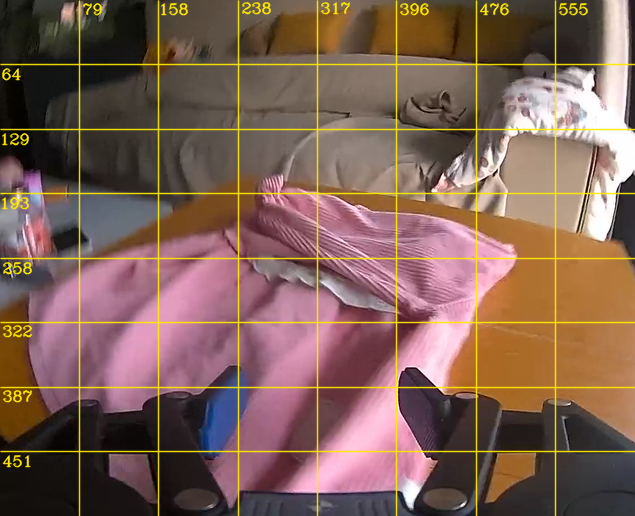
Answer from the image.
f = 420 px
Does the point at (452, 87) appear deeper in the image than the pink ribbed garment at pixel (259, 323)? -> Yes.
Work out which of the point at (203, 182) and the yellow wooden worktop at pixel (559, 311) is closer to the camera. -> The yellow wooden worktop at pixel (559, 311).
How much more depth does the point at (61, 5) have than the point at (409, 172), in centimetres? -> 105.0 cm.
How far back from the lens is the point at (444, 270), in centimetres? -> 33.8 cm.
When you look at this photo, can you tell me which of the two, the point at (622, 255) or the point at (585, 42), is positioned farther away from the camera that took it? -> The point at (585, 42).
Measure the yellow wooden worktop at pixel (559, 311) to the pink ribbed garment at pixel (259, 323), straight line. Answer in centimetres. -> 26.6 cm.
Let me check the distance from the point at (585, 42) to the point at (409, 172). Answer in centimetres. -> 86.4 cm.
